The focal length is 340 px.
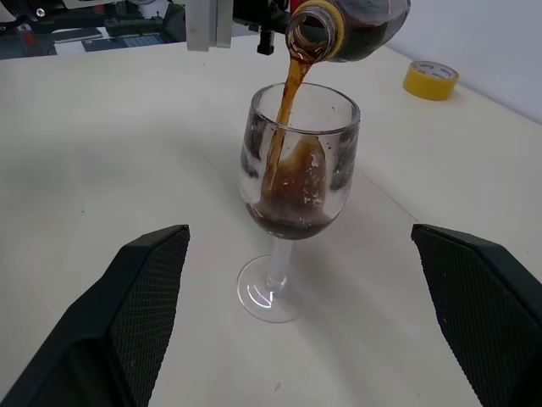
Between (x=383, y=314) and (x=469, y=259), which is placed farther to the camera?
(x=383, y=314)

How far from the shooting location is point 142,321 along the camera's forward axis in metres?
0.07

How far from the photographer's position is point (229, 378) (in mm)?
235

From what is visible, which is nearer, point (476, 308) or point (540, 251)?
point (476, 308)

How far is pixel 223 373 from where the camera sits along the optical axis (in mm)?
237

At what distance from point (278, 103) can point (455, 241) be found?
14.8 cm

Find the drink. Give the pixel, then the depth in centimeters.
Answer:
(284, 110), 20.5 centimeters

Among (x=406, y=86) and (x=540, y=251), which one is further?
(x=406, y=86)

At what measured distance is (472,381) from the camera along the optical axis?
7.4 centimetres

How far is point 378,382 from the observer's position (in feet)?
0.79

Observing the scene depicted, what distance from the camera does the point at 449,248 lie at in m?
0.08

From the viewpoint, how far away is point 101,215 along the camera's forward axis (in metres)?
0.33

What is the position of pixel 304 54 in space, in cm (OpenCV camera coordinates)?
(2.0, -8.2, 18.2)

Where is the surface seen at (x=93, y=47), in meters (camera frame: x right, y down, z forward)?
(-0.497, -0.445, 0.943)

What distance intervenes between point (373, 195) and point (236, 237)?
0.17 m

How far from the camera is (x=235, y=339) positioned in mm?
256

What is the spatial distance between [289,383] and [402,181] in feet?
0.93

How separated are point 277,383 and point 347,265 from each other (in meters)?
0.13
